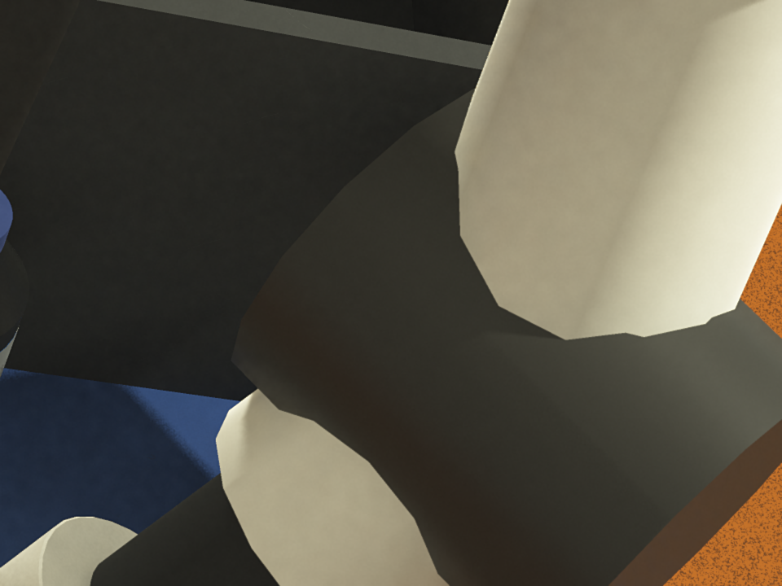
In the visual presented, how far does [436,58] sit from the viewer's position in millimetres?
939

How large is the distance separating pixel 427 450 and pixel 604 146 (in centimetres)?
8.4

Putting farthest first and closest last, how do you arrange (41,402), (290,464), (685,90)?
(41,402) → (290,464) → (685,90)

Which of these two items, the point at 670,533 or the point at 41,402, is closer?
the point at 670,533

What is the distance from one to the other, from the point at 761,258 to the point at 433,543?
180.8 cm

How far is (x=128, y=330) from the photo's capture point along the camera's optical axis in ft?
3.47

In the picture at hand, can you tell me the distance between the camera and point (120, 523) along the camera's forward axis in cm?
105.0

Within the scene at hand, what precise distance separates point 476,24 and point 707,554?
111.7 cm

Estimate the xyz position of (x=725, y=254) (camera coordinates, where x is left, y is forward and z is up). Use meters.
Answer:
(-0.076, 0.619, 0.009)

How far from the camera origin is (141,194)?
3.247ft

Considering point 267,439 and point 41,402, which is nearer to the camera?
point 267,439

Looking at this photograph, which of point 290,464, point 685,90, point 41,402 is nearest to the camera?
point 685,90

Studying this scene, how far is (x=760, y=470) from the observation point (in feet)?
2.19

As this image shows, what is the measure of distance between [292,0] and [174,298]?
24.2cm

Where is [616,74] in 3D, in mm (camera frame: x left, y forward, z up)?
(-49, 594, 48)

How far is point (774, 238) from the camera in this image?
8.000 ft

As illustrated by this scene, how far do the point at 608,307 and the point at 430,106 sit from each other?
1.150ft

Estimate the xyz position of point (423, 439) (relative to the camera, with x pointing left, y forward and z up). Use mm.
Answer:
(-7, 627, -34)

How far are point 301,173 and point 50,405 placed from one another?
0.16 metres

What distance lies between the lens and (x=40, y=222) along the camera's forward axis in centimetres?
100.1

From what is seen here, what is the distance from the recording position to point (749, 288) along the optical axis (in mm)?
2393

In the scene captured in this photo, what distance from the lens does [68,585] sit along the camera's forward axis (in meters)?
0.70

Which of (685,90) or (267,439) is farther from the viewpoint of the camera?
(267,439)
